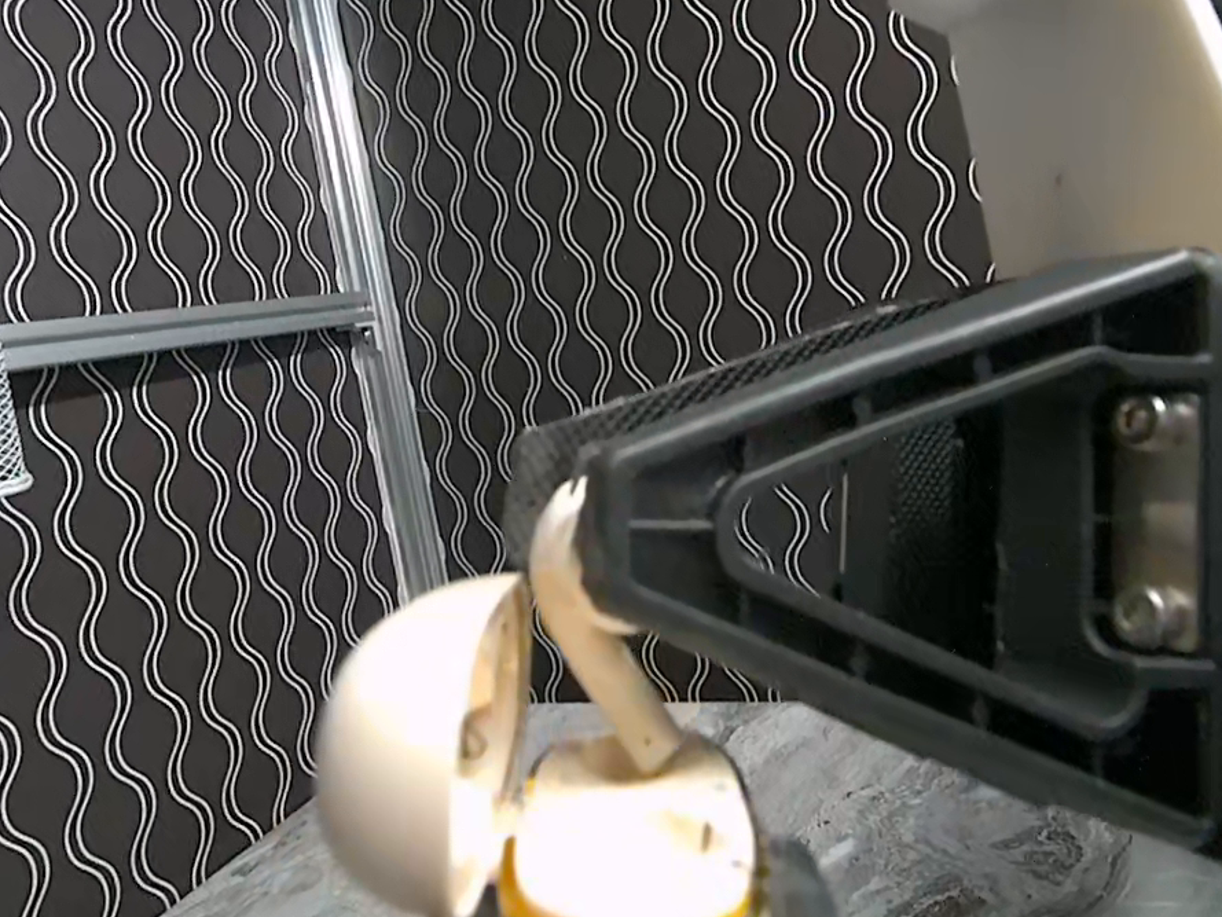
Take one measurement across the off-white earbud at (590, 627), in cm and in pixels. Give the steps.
Actual span: about 2.7 cm
Edge pixels: (545, 509), (647, 773)
Span in pixels = sqrt((647 - 545)^2 + (773 - 509)^2) = 283 px
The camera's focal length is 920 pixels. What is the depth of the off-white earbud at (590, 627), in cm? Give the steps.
Depth = focal length * actual span / span in pixels = 920 * 2.7 / 283 = 8.8 cm
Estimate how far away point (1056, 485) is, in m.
0.115
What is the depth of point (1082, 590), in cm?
11.2
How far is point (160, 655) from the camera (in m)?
0.733
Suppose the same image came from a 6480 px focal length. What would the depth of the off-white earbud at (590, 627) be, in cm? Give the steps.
Depth = focal length * actual span / span in pixels = 6480 * 2.7 / 283 = 61.8 cm
